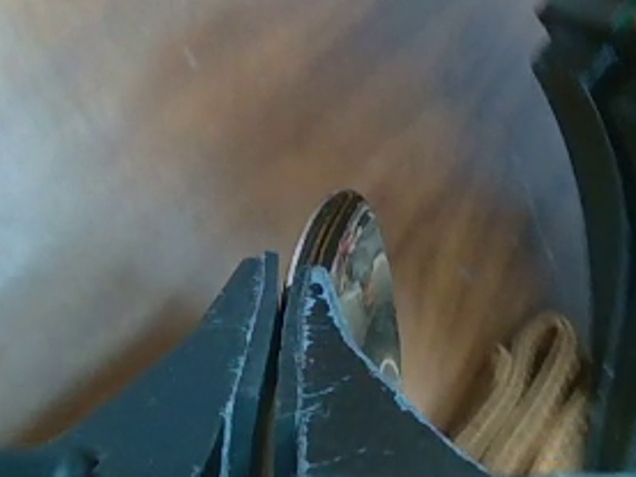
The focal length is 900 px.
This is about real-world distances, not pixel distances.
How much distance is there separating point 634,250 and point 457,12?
0.09 metres

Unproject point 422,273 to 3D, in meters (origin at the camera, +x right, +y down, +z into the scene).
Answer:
(0.026, 0.008, 0.226)

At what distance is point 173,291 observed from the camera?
7.32 inches

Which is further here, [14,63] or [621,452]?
[621,452]

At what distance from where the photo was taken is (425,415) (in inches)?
8.55

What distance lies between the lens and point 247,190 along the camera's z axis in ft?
0.66

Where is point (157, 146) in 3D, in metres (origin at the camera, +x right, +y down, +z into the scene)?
(-0.034, -0.020, 0.190)

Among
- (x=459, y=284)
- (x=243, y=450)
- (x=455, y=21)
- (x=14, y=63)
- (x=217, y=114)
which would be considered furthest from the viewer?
(x=455, y=21)

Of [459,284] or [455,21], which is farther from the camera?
[455,21]

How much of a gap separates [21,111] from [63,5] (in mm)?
26

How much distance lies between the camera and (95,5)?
18.8 cm

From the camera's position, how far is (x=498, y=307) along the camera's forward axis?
23.9 cm

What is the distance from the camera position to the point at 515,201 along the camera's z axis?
0.825 feet

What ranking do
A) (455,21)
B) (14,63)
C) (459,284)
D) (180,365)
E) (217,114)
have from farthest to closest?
(455,21)
(459,284)
(217,114)
(14,63)
(180,365)

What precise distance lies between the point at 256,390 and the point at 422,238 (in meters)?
0.14

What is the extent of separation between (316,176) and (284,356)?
0.11m

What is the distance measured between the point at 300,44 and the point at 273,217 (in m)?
0.05

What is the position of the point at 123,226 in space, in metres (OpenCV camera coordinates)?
(-0.039, -0.003, 0.182)

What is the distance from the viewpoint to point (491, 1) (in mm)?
265

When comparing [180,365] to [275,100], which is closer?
[180,365]

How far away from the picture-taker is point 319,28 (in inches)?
8.79

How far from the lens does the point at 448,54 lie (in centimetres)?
24.9
